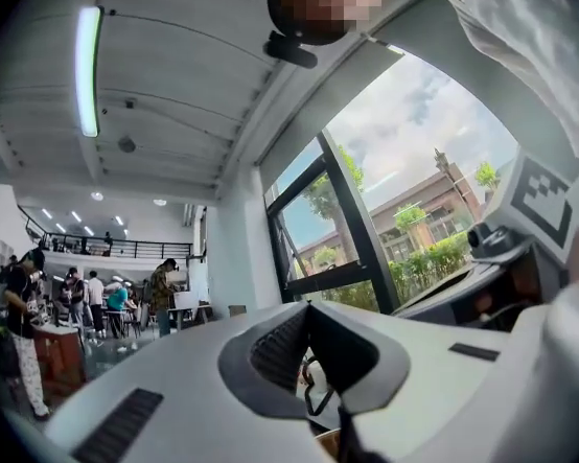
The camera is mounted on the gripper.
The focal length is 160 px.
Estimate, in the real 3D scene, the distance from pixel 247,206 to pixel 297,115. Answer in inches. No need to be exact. Straight line: 39 in.
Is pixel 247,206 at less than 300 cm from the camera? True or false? True.
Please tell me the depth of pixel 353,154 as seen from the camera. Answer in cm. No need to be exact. About 94 cm.
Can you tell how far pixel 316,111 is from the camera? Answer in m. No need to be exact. Depth: 1.01 m.
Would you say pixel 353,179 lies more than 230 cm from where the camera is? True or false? False.
